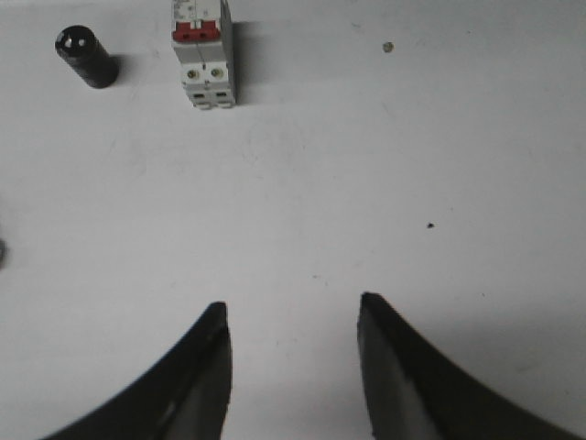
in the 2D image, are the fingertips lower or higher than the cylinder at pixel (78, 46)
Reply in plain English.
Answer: The fingertips are lower in the 2D image.
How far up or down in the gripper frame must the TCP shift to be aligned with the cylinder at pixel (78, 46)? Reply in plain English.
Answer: Around 6.6 cm up, I think.
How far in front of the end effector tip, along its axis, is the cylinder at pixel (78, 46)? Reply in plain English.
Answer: The cylinder at pixel (78, 46) is 25.9 cm ahead.
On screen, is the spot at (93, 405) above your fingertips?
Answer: No.
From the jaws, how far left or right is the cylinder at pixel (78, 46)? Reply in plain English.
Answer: Roughly 16.2 cm left.
